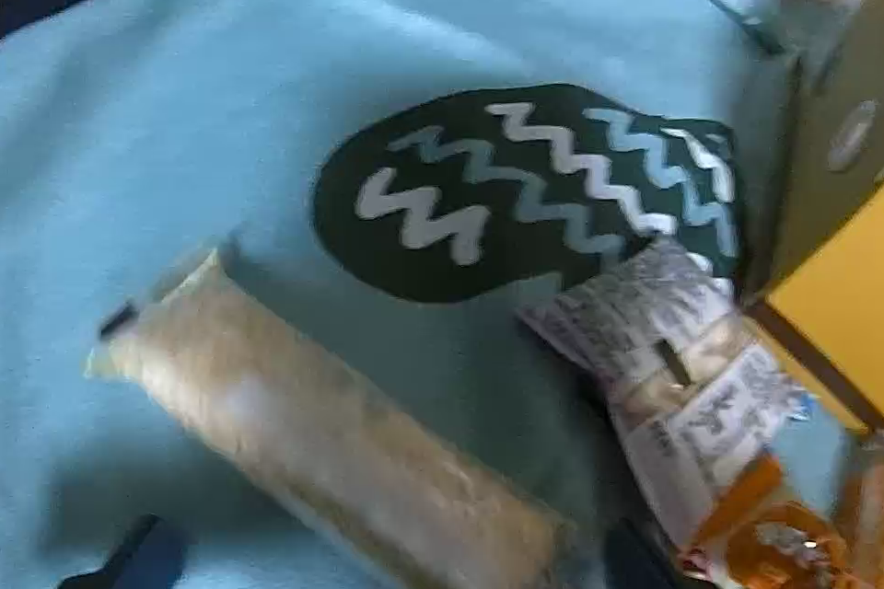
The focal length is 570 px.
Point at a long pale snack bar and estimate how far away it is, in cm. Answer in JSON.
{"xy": [334, 452], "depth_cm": 10.6}
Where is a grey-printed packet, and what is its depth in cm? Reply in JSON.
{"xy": [675, 351], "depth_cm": 12.1}
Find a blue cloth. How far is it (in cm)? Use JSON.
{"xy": [21, 194], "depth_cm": 12.8}
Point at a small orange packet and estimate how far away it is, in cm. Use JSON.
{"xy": [776, 553], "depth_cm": 9.9}
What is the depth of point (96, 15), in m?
0.139
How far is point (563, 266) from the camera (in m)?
0.141
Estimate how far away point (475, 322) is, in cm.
13.8
